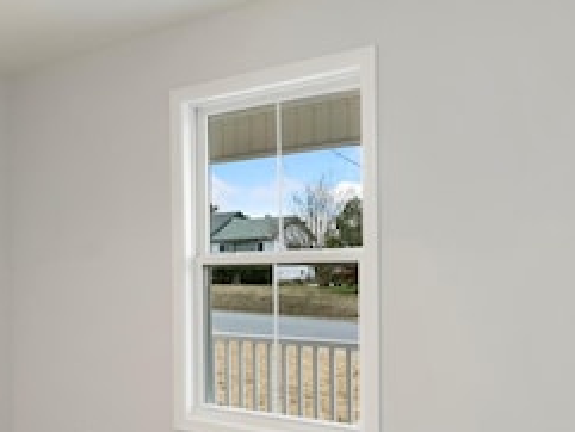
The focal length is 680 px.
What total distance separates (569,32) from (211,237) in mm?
1664

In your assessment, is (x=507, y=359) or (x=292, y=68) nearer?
(x=507, y=359)

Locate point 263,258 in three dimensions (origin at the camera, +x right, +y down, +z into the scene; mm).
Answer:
(-127, 200, 3125)

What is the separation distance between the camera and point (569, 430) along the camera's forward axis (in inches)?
95.3

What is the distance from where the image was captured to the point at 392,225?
275 cm

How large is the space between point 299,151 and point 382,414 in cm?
117

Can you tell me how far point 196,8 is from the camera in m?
3.11

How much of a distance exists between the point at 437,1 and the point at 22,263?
100 inches

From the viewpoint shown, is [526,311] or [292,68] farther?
[292,68]

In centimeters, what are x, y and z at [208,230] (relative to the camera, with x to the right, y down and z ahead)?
(-40, 7, 333)

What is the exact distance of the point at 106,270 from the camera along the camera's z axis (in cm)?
346

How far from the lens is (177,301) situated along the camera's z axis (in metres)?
3.22

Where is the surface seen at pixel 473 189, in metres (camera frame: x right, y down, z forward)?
(0.63, -0.08, 2.62)

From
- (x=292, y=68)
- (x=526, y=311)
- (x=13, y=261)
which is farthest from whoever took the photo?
(x=13, y=261)

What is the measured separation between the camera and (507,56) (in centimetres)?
261

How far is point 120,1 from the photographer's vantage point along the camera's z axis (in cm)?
295

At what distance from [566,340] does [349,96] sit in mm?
1252

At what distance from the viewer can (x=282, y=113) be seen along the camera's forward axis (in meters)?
3.17

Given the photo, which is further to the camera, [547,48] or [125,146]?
[125,146]

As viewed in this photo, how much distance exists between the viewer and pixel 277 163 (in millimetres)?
3168

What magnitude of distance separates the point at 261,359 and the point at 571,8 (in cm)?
179

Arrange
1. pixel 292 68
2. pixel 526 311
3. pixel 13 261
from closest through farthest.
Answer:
pixel 526 311 → pixel 292 68 → pixel 13 261

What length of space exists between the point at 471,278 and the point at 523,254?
188 millimetres
